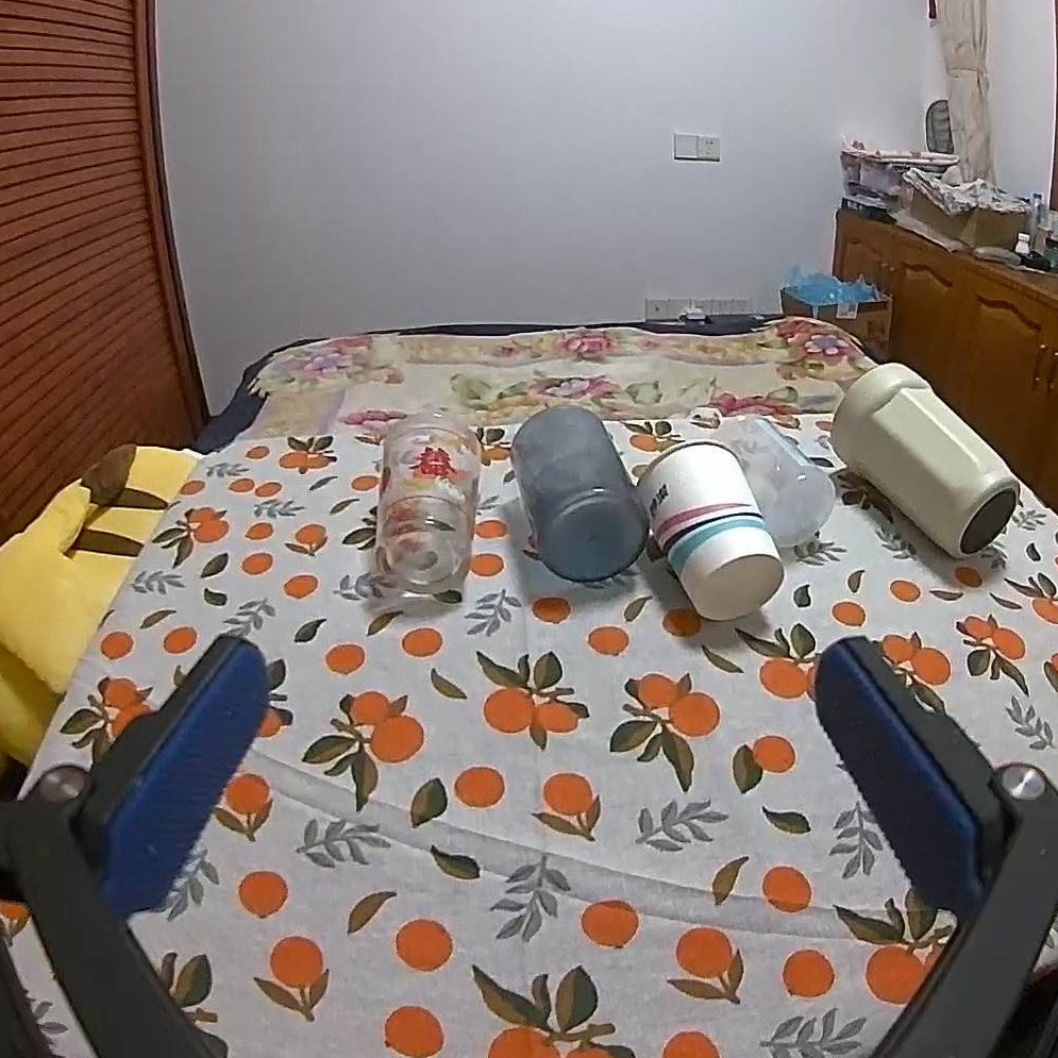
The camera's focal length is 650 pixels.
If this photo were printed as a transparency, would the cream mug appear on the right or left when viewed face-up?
Right
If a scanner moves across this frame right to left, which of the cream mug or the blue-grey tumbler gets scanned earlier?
The cream mug
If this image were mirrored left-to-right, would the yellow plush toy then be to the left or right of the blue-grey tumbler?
Right
